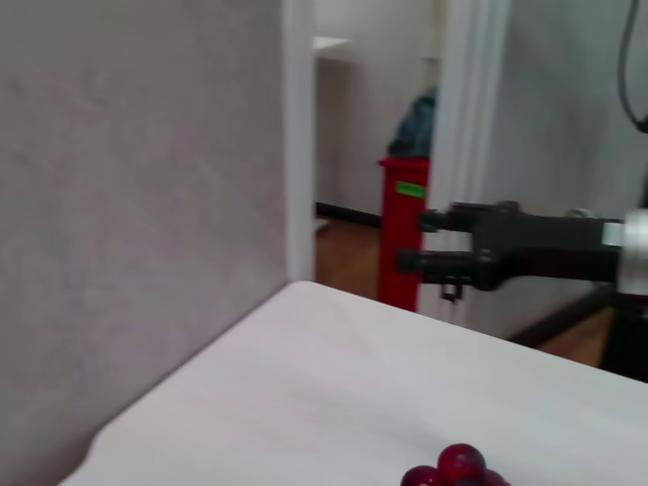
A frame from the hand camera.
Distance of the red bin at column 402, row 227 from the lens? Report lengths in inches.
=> The red bin at column 402, row 227 sits about 78.4 inches away.
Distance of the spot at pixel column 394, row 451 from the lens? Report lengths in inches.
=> The spot at pixel column 394, row 451 sits about 25.6 inches away.
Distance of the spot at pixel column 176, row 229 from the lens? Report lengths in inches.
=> The spot at pixel column 176, row 229 sits about 28.3 inches away.
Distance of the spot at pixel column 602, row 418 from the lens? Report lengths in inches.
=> The spot at pixel column 602, row 418 sits about 27.3 inches away.
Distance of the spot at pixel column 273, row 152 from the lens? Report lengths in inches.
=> The spot at pixel column 273, row 152 sits about 33.6 inches away.
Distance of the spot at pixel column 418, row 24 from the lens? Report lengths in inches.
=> The spot at pixel column 418, row 24 sits about 92.5 inches away.
